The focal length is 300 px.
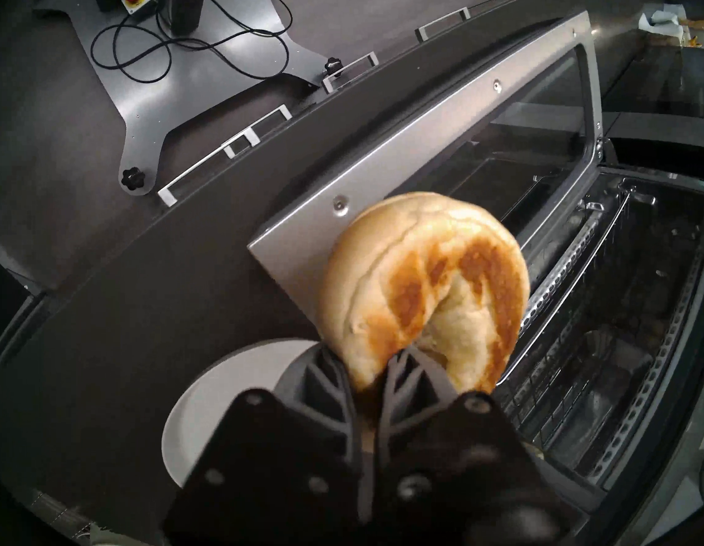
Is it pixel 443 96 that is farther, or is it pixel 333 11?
pixel 333 11

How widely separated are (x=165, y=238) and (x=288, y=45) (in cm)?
93.8

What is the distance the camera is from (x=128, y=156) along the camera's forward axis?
0.733 m

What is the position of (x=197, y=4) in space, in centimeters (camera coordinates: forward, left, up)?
(57.4, 37.4, 63.2)

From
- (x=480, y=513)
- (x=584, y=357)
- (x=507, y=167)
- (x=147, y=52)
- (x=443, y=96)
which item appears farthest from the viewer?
(x=147, y=52)

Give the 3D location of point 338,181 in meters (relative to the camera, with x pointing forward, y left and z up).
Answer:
(0.155, 0.007, 0.048)

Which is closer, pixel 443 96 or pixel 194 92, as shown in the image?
pixel 443 96

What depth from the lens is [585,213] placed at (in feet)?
1.186

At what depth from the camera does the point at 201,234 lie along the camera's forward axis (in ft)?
0.653

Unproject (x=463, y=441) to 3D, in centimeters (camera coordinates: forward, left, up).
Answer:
(6.1, -2.4, -3.6)

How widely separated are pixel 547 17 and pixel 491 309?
445 millimetres

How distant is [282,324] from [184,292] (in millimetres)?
79

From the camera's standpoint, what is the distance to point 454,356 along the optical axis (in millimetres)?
110

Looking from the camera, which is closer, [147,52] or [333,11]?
[147,52]

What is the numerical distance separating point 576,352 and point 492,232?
1.714 feet

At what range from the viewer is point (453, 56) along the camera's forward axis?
0.827 ft

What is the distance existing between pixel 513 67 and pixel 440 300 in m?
0.210

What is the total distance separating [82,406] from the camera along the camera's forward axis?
0.612 feet

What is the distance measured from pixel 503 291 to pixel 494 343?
0.072ft

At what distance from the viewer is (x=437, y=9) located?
1104 mm

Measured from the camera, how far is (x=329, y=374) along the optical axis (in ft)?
0.267

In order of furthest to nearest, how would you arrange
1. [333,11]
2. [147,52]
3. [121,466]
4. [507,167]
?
1. [333,11]
2. [147,52]
3. [507,167]
4. [121,466]

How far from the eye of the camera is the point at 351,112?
0.736 feet
